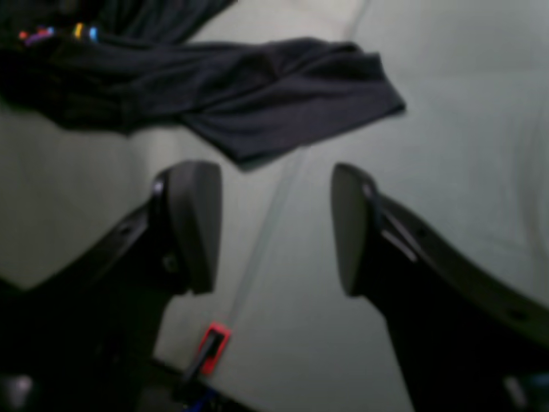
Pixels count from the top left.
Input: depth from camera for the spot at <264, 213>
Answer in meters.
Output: 0.276
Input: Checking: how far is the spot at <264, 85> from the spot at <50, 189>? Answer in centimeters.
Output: 23.9
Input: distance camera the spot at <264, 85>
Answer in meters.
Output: 0.323
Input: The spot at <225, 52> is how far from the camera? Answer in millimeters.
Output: 332
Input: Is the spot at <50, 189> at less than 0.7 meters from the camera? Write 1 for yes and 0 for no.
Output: 1
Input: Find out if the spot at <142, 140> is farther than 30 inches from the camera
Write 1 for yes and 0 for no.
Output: 0
